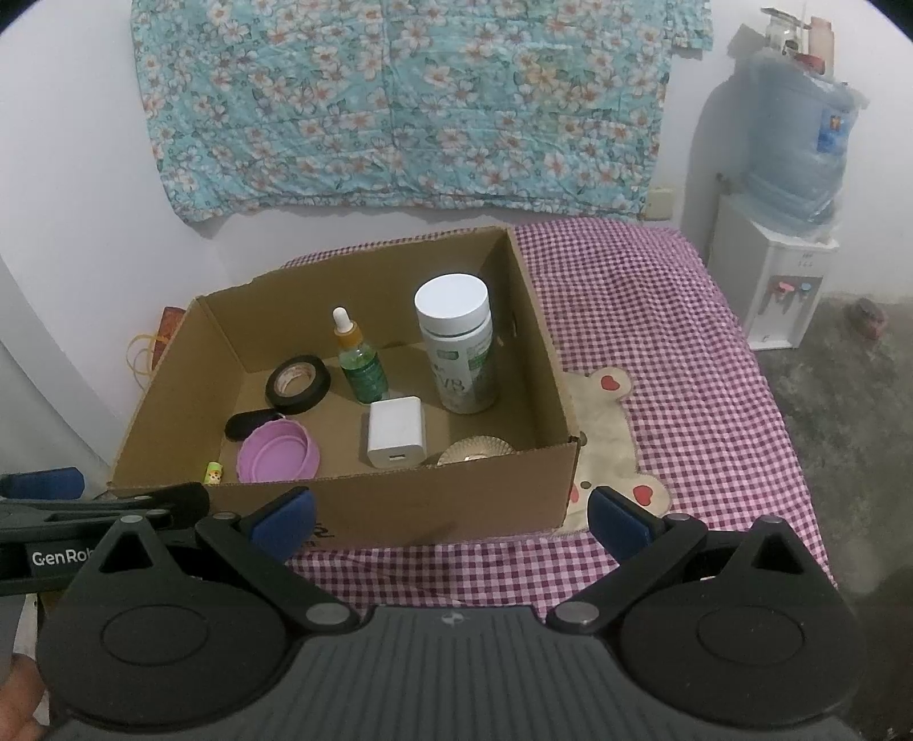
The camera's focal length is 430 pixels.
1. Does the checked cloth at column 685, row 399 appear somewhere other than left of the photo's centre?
yes
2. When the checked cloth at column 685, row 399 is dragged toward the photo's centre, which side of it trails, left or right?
right
